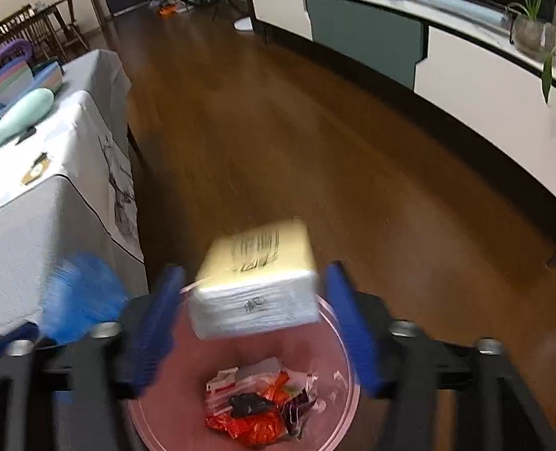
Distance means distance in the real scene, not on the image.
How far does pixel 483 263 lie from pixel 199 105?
1199 millimetres

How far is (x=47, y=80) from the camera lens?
1.597 feet

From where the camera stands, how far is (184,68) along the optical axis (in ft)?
5.186

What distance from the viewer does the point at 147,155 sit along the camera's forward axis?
3.483 ft

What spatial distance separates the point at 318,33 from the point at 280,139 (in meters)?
0.502

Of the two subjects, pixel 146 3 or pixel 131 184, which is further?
pixel 146 3

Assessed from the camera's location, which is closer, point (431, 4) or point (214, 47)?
point (431, 4)

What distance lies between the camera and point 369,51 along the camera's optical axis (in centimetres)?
85.8

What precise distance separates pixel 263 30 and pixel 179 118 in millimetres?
916

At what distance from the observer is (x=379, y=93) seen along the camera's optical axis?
1101mm

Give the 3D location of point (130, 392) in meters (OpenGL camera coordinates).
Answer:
(-0.033, -0.040, -0.059)

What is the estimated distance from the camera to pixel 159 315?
84 mm

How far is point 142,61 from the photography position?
1829 millimetres

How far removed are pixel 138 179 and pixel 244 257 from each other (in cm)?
98.5

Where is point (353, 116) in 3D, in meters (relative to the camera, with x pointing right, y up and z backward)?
(0.272, 0.378, -1.024)

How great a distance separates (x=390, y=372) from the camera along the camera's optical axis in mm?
66

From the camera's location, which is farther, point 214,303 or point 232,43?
point 232,43
